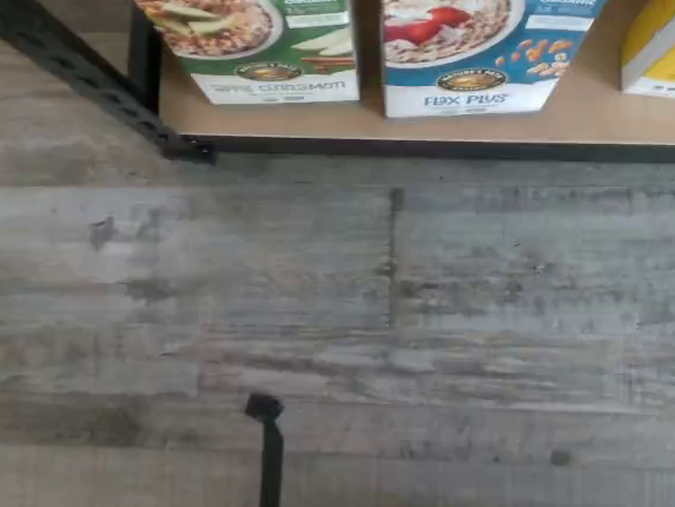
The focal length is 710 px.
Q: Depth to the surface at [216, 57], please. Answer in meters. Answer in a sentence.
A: The z-distance from the camera to the surface at [216, 57] is 0.494 m.
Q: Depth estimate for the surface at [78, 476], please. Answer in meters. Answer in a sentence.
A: From the lens, the surface at [78, 476] is about 0.676 m away.
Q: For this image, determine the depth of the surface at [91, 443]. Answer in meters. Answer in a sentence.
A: Looking through the camera, the surface at [91, 443] is about 0.677 m away.
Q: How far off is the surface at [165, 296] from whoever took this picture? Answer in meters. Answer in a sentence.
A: The surface at [165, 296] has a depth from the camera of 0.681 m.
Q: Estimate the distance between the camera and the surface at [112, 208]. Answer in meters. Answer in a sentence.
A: The camera is separated from the surface at [112, 208] by 0.693 m.
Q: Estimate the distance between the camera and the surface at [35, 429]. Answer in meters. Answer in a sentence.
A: Measured from the camera, the surface at [35, 429] is 0.683 m away.
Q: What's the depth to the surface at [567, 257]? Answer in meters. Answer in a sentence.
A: The depth at the surface at [567, 257] is 0.648 m.
